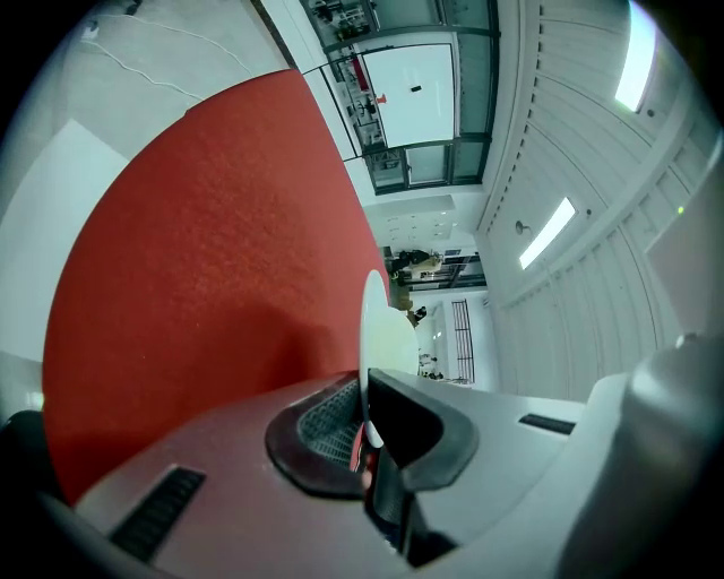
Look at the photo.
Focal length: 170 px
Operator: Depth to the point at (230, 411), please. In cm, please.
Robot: 5 cm
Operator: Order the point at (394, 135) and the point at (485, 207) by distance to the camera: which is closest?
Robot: the point at (394, 135)
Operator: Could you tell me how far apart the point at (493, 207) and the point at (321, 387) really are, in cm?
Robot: 380 cm
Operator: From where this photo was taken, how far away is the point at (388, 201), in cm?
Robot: 287 cm
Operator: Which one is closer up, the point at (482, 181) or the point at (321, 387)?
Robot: the point at (321, 387)
